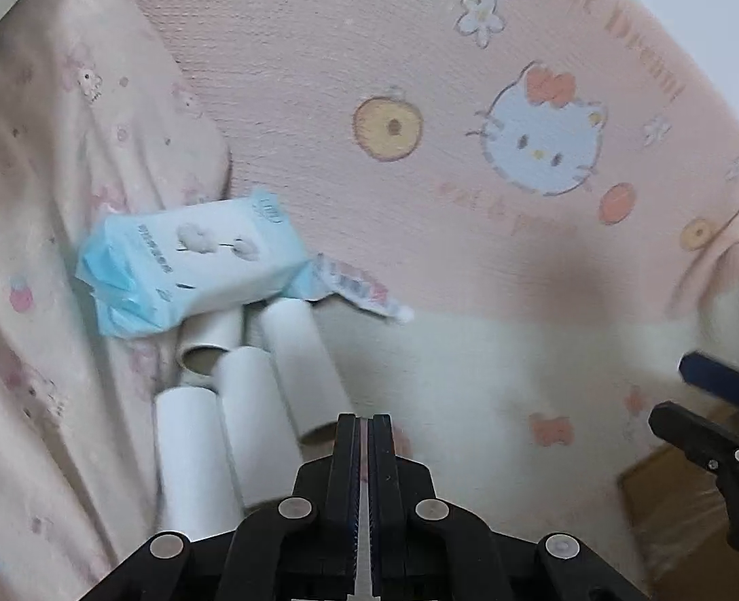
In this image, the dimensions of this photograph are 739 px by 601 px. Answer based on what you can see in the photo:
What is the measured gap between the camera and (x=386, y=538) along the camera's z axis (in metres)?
0.071

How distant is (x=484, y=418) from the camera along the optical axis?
1.160 feet

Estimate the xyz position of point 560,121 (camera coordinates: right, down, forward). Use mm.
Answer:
(221, -211, 417)

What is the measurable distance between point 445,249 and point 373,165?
0.398 feet

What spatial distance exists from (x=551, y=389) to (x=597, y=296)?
0.215 metres

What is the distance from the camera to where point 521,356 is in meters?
0.428

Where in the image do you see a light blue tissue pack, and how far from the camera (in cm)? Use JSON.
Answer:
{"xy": [191, 260], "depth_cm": 22.1}

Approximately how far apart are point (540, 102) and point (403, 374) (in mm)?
328

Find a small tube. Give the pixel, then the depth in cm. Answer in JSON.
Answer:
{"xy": [359, 289], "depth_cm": 34.9}

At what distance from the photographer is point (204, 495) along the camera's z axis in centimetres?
19.3

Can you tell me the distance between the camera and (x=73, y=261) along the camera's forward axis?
189 millimetres

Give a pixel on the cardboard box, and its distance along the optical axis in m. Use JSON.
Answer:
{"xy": [686, 541], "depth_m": 0.249}

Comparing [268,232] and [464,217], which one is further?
[464,217]

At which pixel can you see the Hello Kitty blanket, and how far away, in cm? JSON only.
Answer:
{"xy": [449, 91], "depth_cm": 36.8}

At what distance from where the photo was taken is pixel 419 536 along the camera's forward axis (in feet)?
0.231

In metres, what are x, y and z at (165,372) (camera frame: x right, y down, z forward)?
(-0.132, 0.045, 0.244)

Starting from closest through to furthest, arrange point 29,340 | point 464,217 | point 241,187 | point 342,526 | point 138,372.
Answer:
point 342,526 → point 29,340 → point 138,372 → point 241,187 → point 464,217

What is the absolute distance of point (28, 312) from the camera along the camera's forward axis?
0.503 ft

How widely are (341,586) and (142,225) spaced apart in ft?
0.720

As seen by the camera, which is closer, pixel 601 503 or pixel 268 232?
pixel 268 232

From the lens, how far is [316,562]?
0.064 metres
